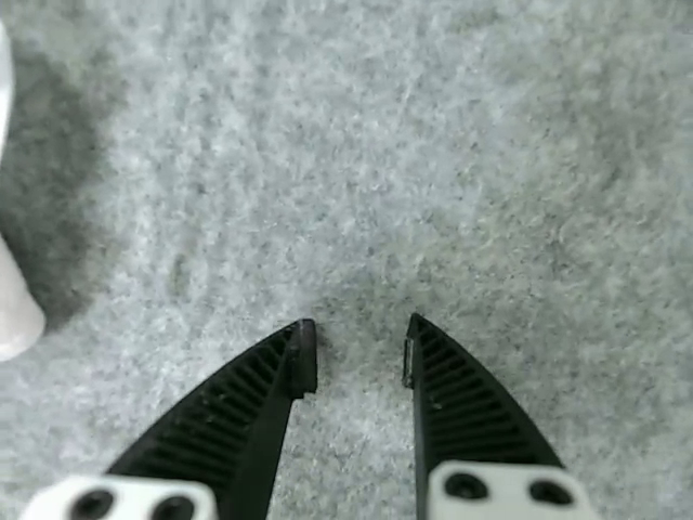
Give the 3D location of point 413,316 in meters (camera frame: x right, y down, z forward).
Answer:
(0.019, 0.015, 0.119)

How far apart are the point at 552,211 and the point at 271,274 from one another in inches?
2.69

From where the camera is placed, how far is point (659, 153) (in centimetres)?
11.2

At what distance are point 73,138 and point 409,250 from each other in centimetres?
8.4

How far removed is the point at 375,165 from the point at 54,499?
3.41 inches

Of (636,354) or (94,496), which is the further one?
(636,354)

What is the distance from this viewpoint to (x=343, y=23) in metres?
0.108

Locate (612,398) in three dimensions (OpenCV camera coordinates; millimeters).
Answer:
(70, 36, 124)

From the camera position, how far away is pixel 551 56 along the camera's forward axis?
10.8cm

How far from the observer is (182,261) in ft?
0.397

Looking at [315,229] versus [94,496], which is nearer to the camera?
[94,496]

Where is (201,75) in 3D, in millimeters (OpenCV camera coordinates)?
(-30, -40, 111)

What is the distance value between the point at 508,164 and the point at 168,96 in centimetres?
7.9

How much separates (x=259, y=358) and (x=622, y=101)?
9.8 centimetres

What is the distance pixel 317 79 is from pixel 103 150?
0.053 meters

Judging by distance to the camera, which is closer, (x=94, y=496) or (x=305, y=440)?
(x=94, y=496)

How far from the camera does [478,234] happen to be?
0.117m

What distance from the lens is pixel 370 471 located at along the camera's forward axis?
131mm

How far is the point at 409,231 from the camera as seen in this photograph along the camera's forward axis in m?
0.118

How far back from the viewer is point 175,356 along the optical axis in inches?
4.99

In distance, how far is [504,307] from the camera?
121 mm
